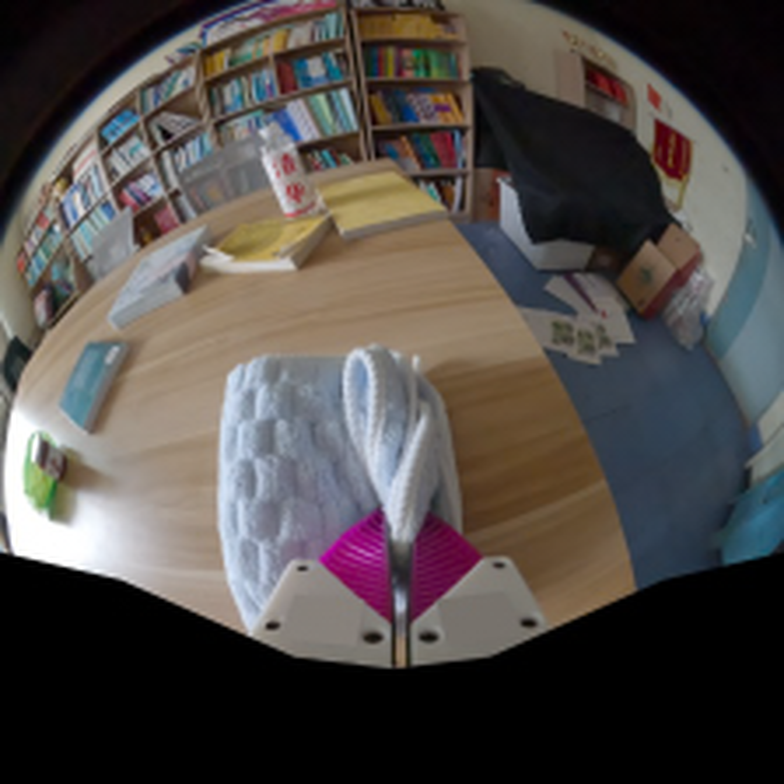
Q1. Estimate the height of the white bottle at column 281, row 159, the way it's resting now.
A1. Its top is 17.7 cm up.

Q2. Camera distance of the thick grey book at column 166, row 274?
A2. Estimated at 40.4 cm.

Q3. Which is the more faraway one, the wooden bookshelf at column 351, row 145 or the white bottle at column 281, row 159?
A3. The wooden bookshelf, it's more distant.

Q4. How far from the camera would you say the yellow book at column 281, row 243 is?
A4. 41.8 cm.

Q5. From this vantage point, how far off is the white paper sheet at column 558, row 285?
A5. Maybe 140.3 cm.

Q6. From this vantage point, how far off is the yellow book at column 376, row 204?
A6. Close to 47.0 cm.

